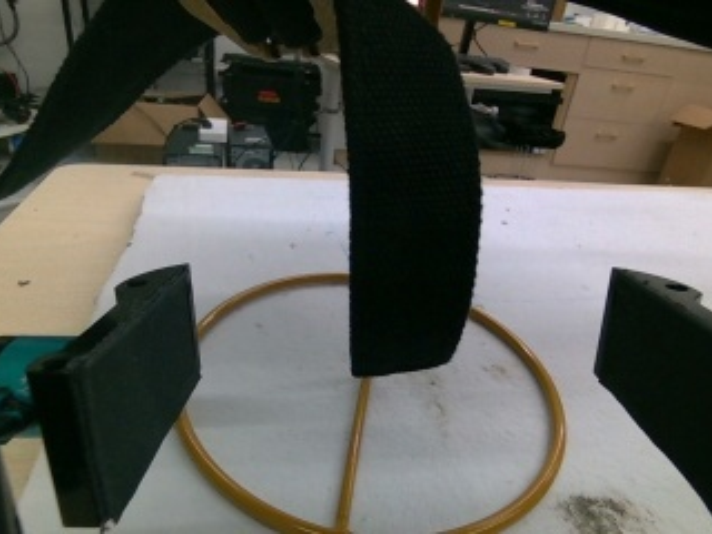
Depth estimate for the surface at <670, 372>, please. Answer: about 84 mm
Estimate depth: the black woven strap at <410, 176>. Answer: about 58 mm
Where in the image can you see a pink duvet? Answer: no pink duvet visible
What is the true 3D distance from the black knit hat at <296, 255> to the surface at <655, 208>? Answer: not visible
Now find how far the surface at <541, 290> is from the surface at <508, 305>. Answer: about 35 mm
